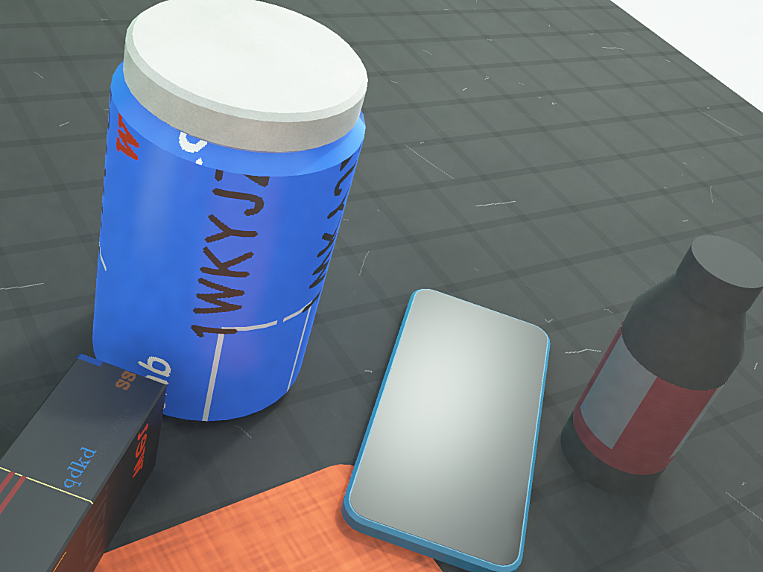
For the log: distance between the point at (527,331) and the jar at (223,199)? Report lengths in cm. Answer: Approx. 20.3 centimetres.
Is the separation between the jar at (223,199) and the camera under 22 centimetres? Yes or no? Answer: No.
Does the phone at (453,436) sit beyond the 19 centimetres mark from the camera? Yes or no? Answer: Yes.
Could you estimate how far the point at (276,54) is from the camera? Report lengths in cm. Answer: Approx. 31.7 centimetres.
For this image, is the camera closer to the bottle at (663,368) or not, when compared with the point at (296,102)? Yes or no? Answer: No.
